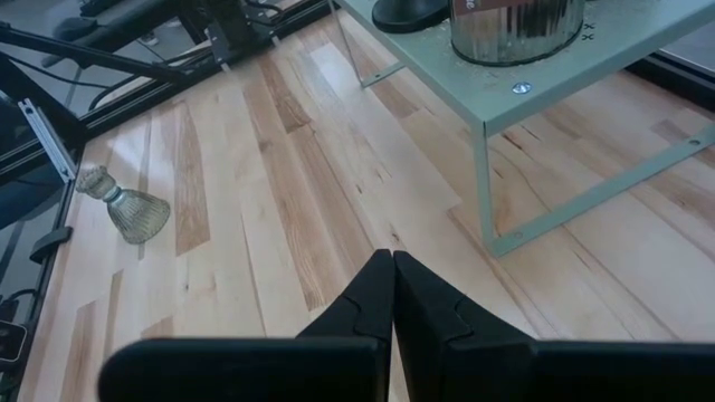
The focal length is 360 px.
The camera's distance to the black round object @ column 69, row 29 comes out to 85.3cm.
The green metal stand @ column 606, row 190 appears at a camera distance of 30.6cm.
